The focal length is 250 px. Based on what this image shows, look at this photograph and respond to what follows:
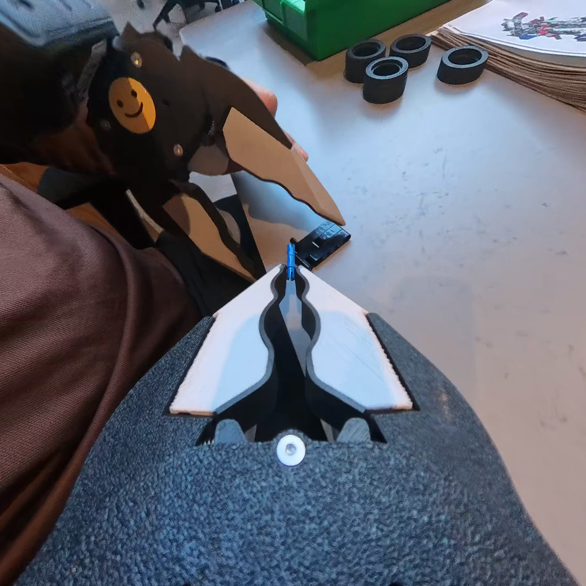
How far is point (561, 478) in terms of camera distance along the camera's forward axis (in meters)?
0.120

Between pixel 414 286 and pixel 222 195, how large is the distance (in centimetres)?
20.8

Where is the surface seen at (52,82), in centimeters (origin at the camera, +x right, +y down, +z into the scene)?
(-7.7, -6.8, 7.9)

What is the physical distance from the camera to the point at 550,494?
0.118 m

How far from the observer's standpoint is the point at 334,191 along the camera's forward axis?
224 mm

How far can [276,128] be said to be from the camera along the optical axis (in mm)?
147

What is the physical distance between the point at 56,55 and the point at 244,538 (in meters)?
0.137

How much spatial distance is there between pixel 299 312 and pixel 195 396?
11.8 centimetres

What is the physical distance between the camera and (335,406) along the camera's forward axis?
0.225 ft

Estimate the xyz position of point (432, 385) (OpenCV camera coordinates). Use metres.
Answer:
(0.040, 0.026, 0.070)

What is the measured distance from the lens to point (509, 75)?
0.245 meters

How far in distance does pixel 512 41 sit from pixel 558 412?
33.4 cm

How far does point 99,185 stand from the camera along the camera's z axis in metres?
0.329

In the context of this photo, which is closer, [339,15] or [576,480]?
[576,480]

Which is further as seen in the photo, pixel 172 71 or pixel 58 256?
pixel 58 256

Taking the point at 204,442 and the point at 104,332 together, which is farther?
the point at 104,332

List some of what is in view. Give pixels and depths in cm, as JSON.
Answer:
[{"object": "black assembly", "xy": [325, 242], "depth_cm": 19.7}, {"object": "blue lego pin", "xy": [290, 258], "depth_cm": 15.0}, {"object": "green box", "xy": [336, 28], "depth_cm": 29.6}]

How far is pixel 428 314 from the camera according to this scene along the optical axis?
0.164 m
